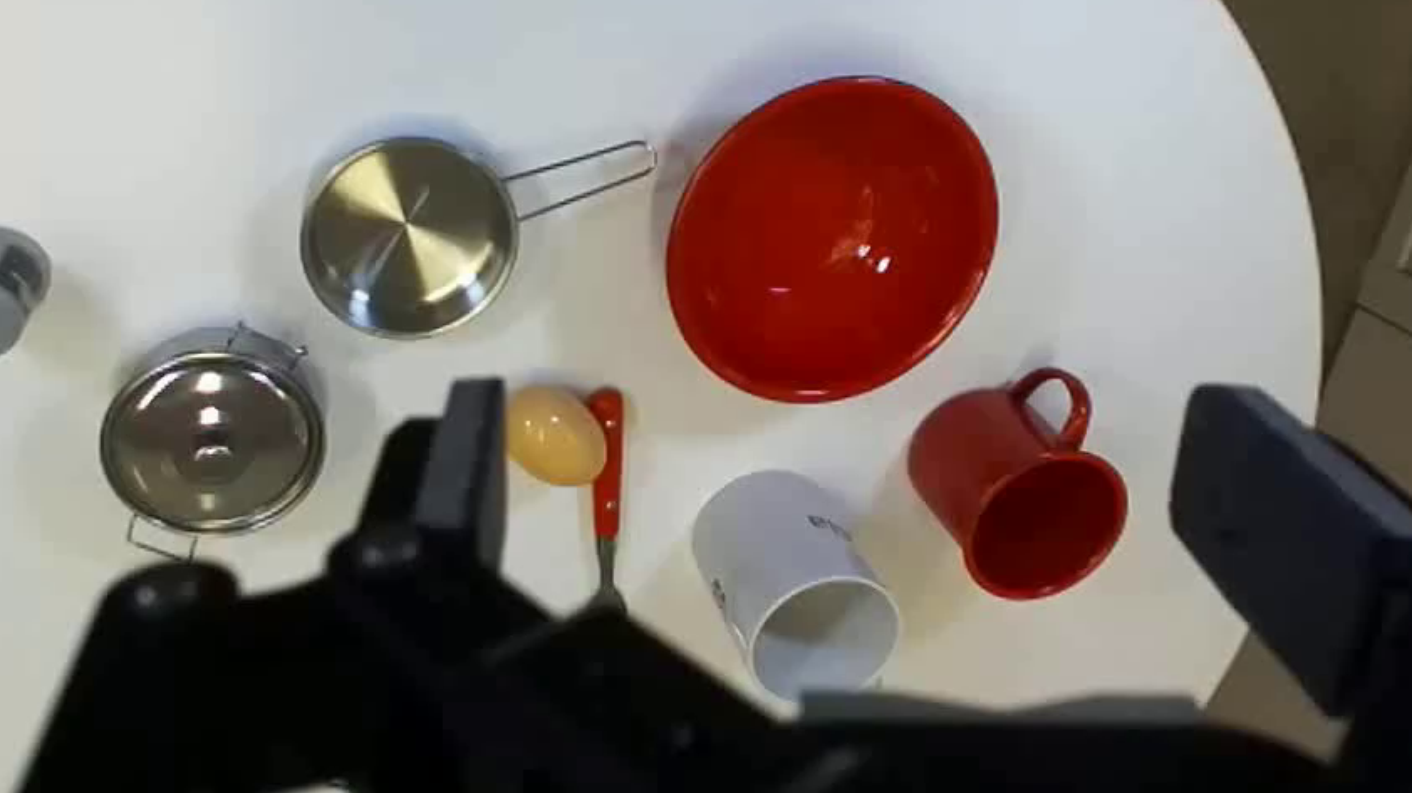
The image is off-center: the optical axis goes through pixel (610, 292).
camera frame is x right, y down, z forward. where is the knobbed lid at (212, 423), in millimetres?
(-182, 60, 564)
Give me the signed offset of the egg from the camera along each of the axes x right, y down, z forward, in millimetres.
(-26, 70, 601)
